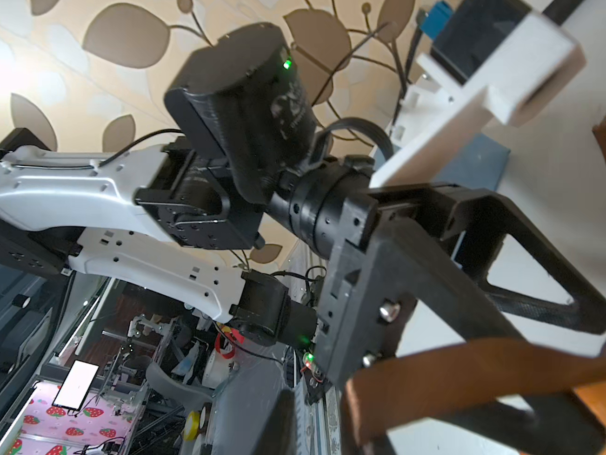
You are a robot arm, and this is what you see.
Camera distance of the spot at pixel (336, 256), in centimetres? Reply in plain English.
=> Measured from the camera, the spot at pixel (336, 256) is 13.8 cm away.
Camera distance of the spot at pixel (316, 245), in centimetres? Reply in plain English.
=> Measured from the camera, the spot at pixel (316, 245) is 18.2 cm away.
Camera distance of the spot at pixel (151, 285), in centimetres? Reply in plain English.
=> Measured from the camera, the spot at pixel (151, 285) is 40.7 cm away.
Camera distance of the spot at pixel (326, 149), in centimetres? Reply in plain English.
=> Measured from the camera, the spot at pixel (326, 149) is 20.7 cm away.
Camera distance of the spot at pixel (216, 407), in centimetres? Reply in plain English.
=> Measured from the camera, the spot at pixel (216, 407) is 87.7 cm away.
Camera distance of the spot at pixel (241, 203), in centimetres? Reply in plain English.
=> Measured from the camera, the spot at pixel (241, 203) is 23.7 cm away.
